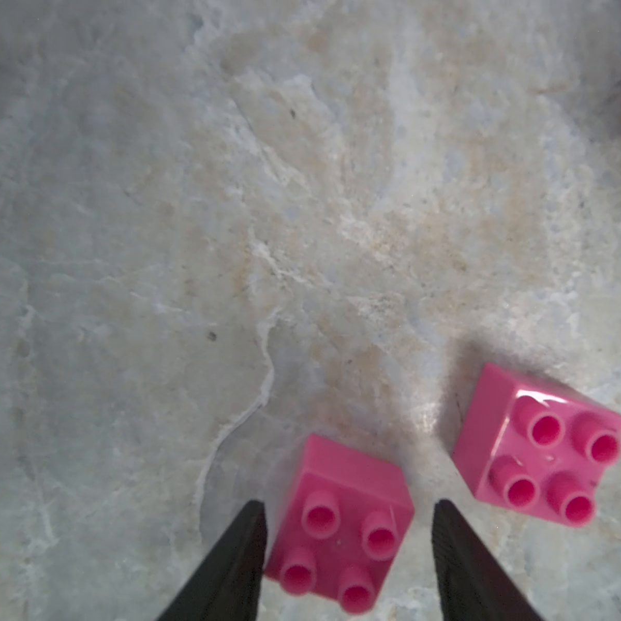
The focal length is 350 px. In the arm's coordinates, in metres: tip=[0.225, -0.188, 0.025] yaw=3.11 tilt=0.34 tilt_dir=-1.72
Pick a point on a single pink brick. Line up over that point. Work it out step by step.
Single pink brick: at (338, 532)
Spot straight below the gripper: (350, 512)
Gap right in the picture ≈ -0.003 m
Gap up in the picture ≈ 0.001 m
Picture right, in the arm's axes = (cos(yaw), sin(yaw)) = (cos(3.11), sin(3.11)) = (-1.000, 0.032)
Picture up, in the arm's axes = (-sin(yaw), cos(yaw)) = (-0.032, -1.000)
Move = gap right · picture right + gap up · picture up = -0.003 · (-1.000, 0.032) + 0.001 · (-0.032, -1.000) = (0.003, -0.001) m
Target = tip + move = (0.225, -0.188) + (0.003, -0.001) = (0.228, -0.189) m
Distance to move = √(0.003² + (-0.001)²) = 0.003 m
Already lined up (within 0.02 m)? 0.003 < 0.02, so yes
